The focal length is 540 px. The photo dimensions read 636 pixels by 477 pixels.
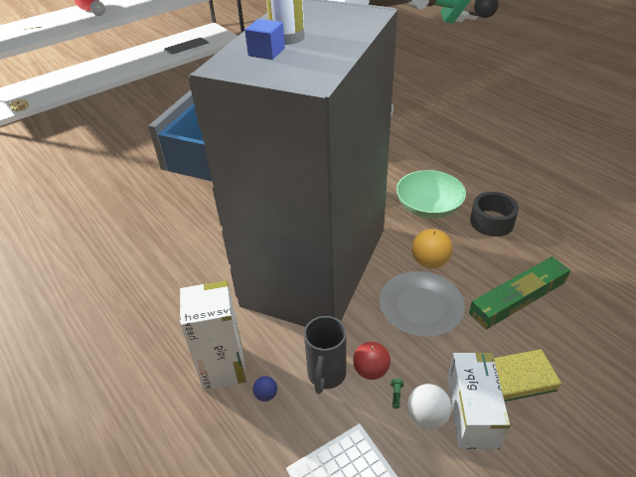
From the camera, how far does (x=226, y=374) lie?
877mm

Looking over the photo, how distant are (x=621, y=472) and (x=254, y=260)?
2.105 ft

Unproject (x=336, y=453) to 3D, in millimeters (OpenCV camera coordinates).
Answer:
(27, 318, 791)

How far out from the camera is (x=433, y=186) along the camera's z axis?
1.246m

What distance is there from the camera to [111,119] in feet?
5.102

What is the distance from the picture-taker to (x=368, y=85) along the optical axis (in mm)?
793

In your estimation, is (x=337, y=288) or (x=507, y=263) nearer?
(x=337, y=288)

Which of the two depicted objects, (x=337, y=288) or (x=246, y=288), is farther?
(x=246, y=288)

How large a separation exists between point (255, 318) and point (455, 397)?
387 mm

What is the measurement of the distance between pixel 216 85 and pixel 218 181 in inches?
6.46

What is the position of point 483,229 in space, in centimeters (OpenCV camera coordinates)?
(35.4, -2.0, 113.8)

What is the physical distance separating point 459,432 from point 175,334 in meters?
0.521

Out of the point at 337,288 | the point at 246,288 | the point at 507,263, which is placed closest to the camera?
the point at 337,288

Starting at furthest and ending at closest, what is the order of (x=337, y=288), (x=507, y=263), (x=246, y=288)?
(x=507, y=263)
(x=246, y=288)
(x=337, y=288)

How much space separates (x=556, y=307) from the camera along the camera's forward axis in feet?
3.263

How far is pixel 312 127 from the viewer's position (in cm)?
68.2

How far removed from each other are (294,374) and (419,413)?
0.227 meters

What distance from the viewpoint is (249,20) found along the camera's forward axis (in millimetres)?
2067

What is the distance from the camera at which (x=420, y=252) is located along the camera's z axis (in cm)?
104.1

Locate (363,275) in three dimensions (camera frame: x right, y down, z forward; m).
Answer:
(0.091, 0.075, 1.072)

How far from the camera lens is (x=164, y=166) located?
860 mm

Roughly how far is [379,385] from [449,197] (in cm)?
51.4
